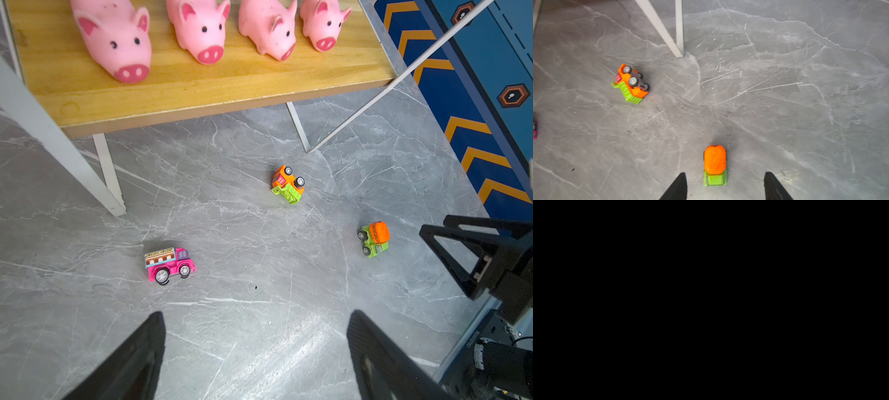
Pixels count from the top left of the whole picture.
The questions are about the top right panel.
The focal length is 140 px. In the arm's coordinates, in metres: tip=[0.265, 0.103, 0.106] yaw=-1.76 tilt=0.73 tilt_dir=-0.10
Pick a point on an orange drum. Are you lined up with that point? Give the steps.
Orange drum: pixel (715, 164)
Spot straight below the gripper: (729, 159)
Error right in the image ≈ -0.015 m
Error up in the image ≈ -0.002 m
Image right, in the arm's axes = (cos(yaw), sin(yaw)) = (cos(-1.76), sin(-1.76)) = (-0.188, -0.982)
Image up, in the arm's axes = (-sin(yaw), cos(yaw)) = (0.982, -0.188)
Move = error right × image right + error up × image up = -0.015 × (-0.188, -0.982) + (-0.002) × (0.982, -0.188) = (0.001, 0.015) m
New position = tip + move = (0.265, 0.103) + (0.001, 0.015) = (0.266, 0.118) m
Distance to move = √(0.001² + 0.015²) = 0.015 m
Lined up (within 0.02 m)? 0.015 < 0.02, so yes
